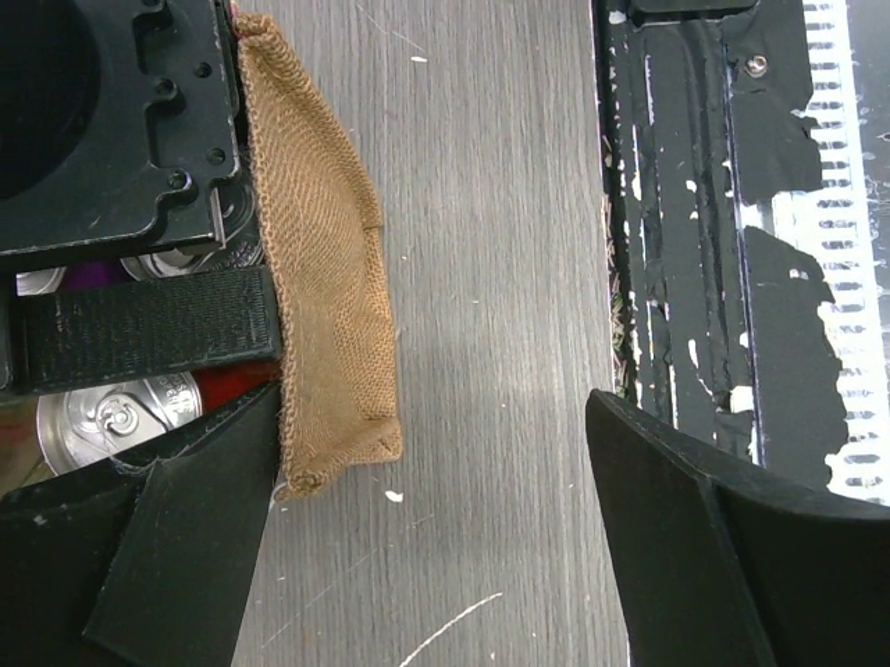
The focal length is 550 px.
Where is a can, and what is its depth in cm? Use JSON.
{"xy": [85, 424], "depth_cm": 16.7}
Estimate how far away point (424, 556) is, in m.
0.274
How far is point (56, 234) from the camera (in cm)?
10.0
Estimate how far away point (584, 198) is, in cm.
28.9
